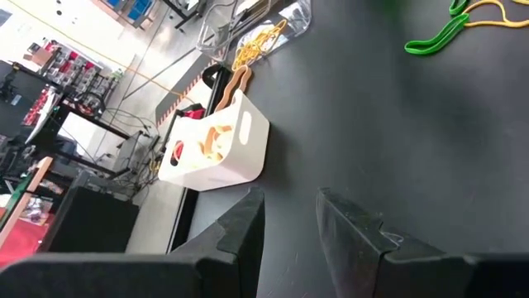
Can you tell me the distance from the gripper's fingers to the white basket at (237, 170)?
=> I estimate 12.0 inches.
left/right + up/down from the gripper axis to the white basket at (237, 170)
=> Shift 2.2 inches left and 4.4 inches down.
